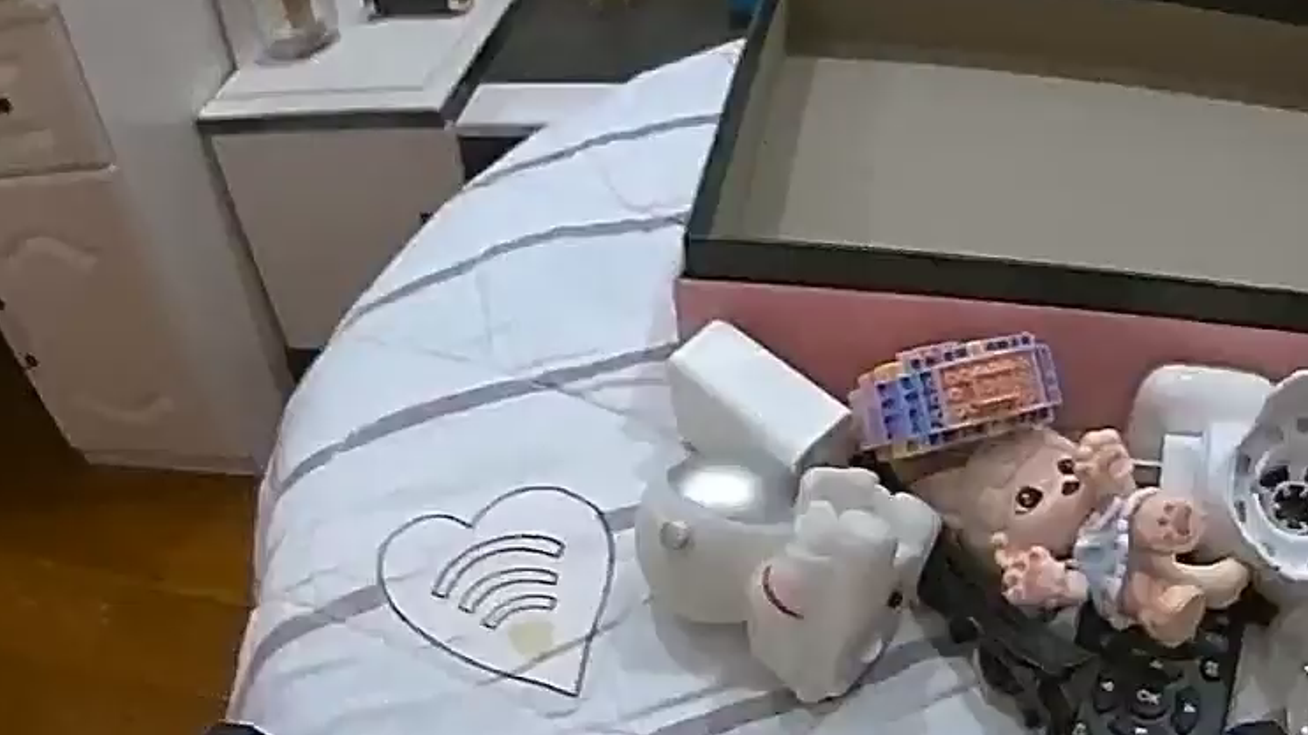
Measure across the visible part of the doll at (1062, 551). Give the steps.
Real size ≈ 4.2 cm
Opposite edges: (1007, 598), (1140, 487)
Size in the image = sqrt((1140 - 1007)^2 + (598 - 487)^2) = 173 px
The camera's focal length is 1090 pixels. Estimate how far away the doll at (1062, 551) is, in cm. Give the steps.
Depth = focal length * real size / size in the image = 1090 * 4.2 / 173 = 26.5 cm
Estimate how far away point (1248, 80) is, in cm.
45.0
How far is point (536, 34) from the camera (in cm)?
116.4
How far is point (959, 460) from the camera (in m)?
0.281
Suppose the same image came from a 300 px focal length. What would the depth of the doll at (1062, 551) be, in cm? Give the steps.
Depth = focal length * real size / size in the image = 300 * 4.2 / 173 = 7.3 cm
